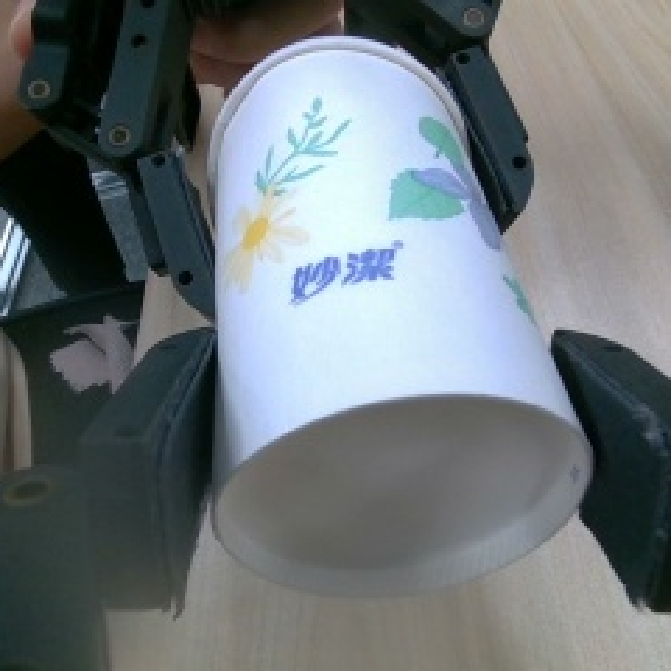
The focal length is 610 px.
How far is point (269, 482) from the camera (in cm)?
7.8
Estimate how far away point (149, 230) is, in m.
0.133
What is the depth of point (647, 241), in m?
0.196
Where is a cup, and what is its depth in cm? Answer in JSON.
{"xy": [401, 448], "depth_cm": 7.6}
